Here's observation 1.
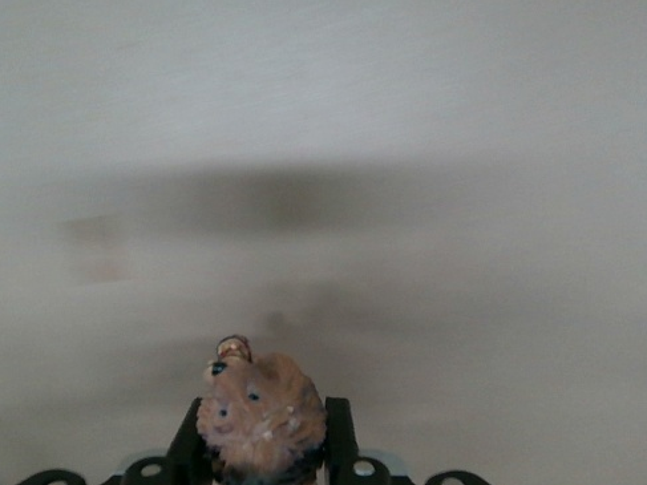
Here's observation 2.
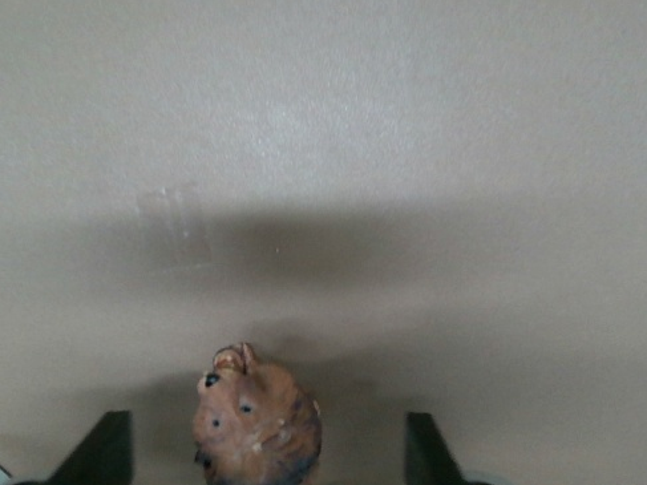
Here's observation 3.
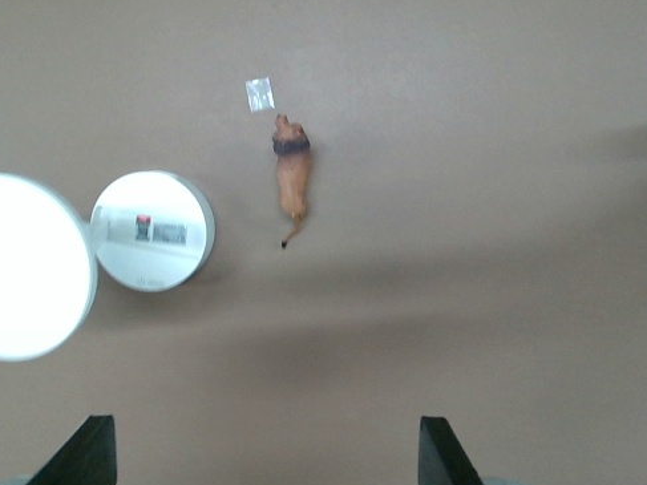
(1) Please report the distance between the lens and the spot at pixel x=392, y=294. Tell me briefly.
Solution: That's 53.6 cm.
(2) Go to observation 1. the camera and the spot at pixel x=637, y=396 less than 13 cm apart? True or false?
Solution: False.
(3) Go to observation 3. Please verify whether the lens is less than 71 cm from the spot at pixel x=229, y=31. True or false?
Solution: True.
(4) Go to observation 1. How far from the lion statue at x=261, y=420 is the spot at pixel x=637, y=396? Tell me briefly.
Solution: approx 21.1 cm
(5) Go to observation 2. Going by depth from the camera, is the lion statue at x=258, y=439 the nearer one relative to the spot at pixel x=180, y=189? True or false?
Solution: True.
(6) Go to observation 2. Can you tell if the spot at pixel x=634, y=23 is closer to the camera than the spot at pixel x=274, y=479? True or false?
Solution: False.
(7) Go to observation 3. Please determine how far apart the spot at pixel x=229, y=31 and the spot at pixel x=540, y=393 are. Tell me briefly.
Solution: Best guess: 49.0 cm.
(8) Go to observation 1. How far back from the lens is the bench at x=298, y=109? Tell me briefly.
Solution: It's about 21.5 cm away.
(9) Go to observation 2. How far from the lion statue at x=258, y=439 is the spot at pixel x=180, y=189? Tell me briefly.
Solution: They're about 9.6 cm apart.
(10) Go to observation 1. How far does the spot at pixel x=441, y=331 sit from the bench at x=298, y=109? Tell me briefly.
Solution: Close to 11.8 cm.
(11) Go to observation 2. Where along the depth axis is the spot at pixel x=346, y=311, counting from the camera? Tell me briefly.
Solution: Depth: 19.0 cm.
